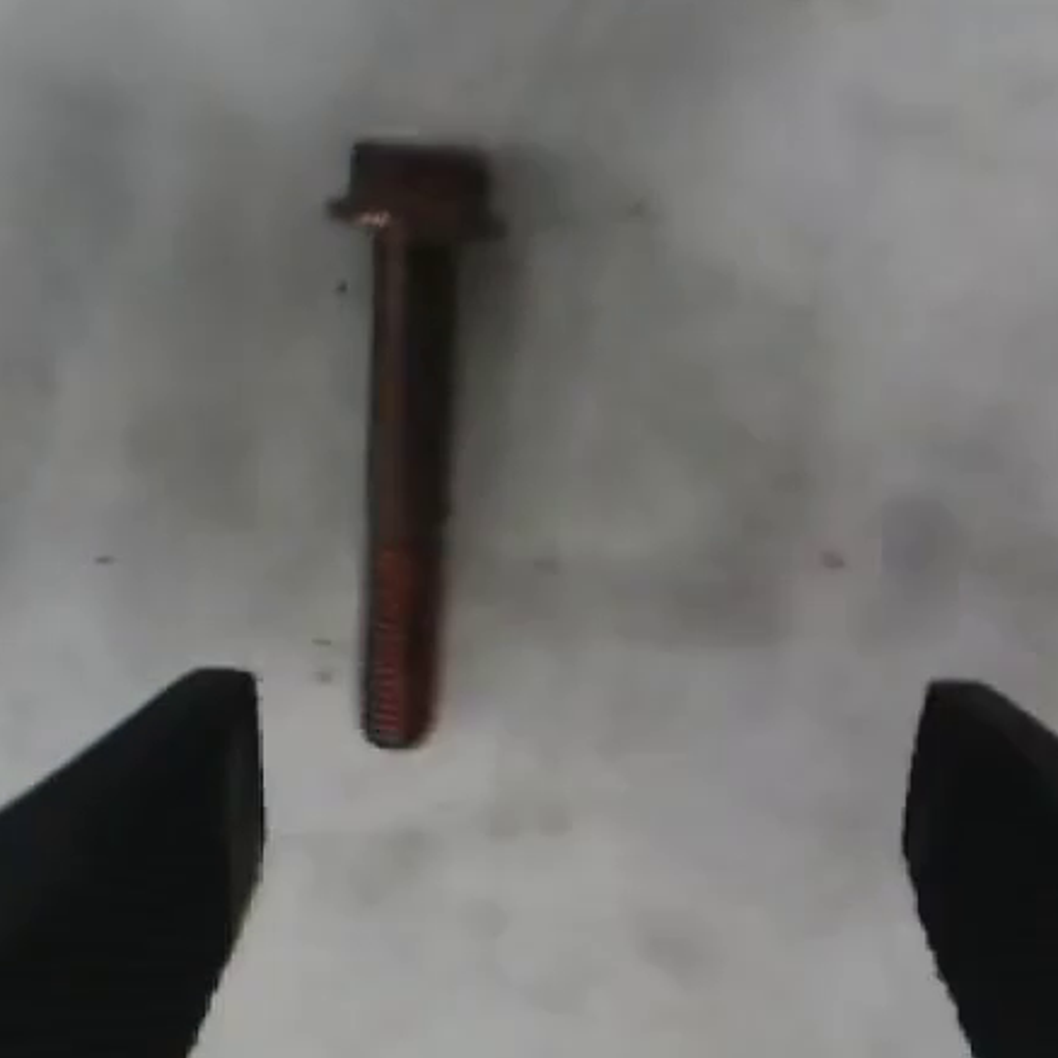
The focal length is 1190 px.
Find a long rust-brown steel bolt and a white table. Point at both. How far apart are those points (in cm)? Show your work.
Long rust-brown steel bolt: pixel (404, 450), depth ≈ 14.6 cm
White table: pixel (960, 281), depth ≈ 15.1 cm
Gap in the image plane ≈ 7.3 cm
Depth gap = 15.1 - 14.6 = 0.5 cm
Total distance = √(gap in the image plane² + depth gap²) = √(7.3² + 0.5²) = 7.3 cm
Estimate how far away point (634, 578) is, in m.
0.157
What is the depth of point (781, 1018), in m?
0.165
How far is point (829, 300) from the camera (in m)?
0.151
